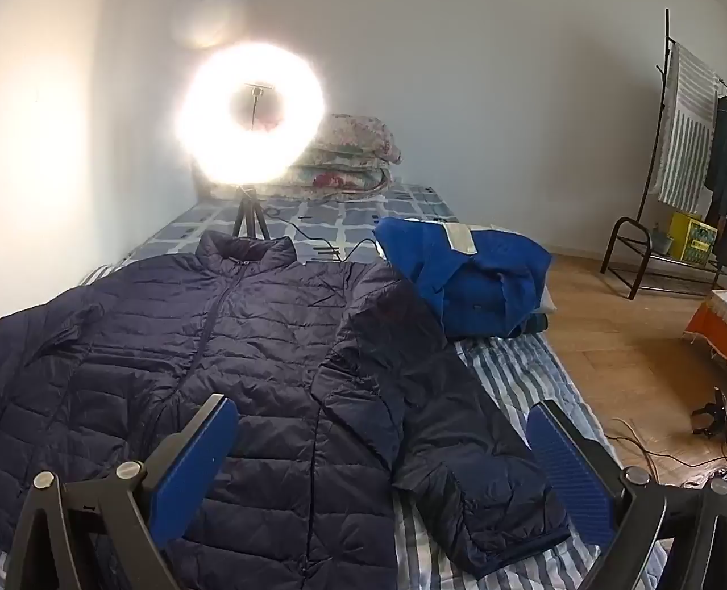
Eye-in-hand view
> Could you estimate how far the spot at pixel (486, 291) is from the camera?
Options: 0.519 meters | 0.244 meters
0.519 meters
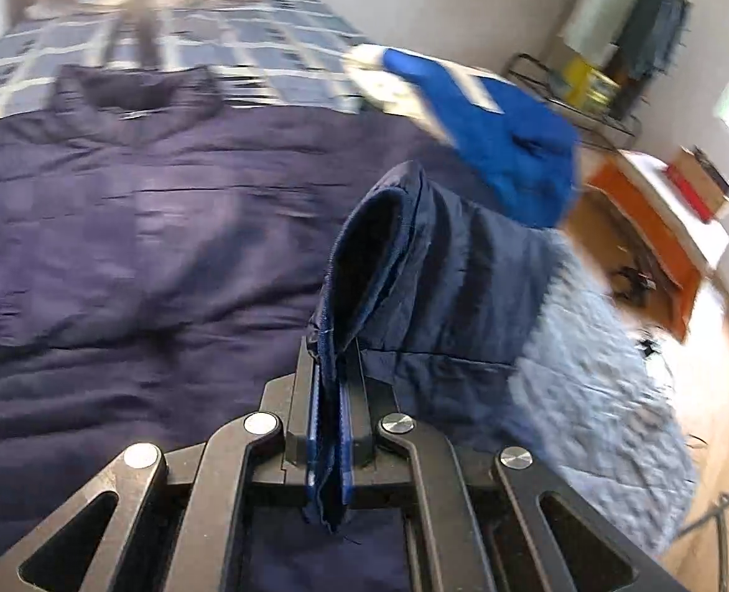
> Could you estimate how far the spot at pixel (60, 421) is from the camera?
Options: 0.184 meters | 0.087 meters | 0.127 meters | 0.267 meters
0.184 meters
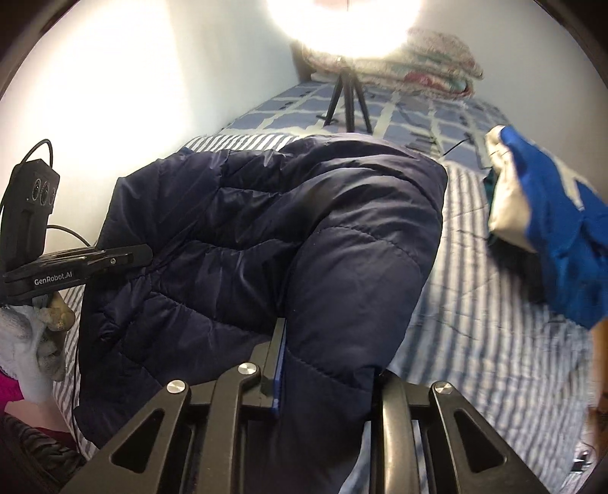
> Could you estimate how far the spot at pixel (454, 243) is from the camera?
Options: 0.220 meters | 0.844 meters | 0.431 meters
0.220 meters
